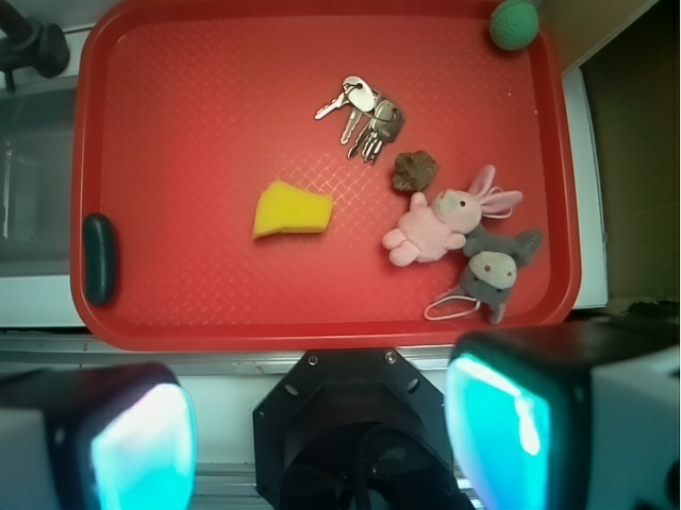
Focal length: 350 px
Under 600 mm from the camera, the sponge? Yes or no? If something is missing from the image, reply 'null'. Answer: yes
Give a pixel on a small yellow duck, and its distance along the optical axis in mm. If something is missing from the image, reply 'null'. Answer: null
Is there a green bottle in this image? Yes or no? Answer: no
